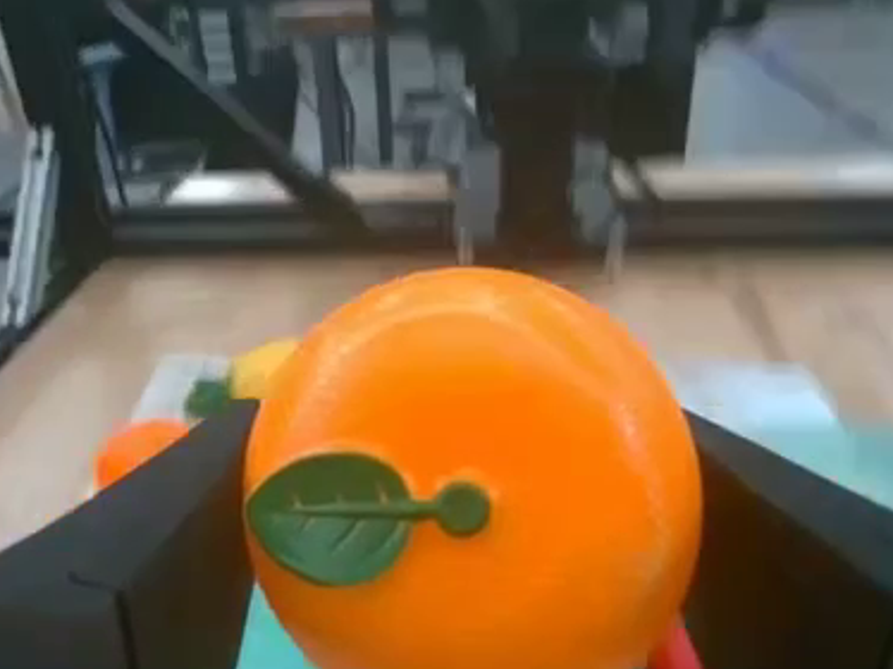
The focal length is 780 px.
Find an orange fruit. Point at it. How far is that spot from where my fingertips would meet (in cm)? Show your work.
Where the fingertips would meet: pixel (450, 463), depth ≈ 10.9 cm
Orange fruit: pixel (466, 381), depth ≈ 7.2 cm
Ahead = object depth − fingertip depth = 7.2 − 10.9 = -3.7 cm
Right of the fingertips ≈ -0.2 cm
Down from the fingertips ≈ -1.4 cm
Distance = √(ahead² + right² + down²) = √((-3.7)² + (-0.2)² + (-1.4)²) = 4.0 cm
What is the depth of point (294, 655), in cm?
29.5
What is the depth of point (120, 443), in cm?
35.4
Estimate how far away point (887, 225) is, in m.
0.548
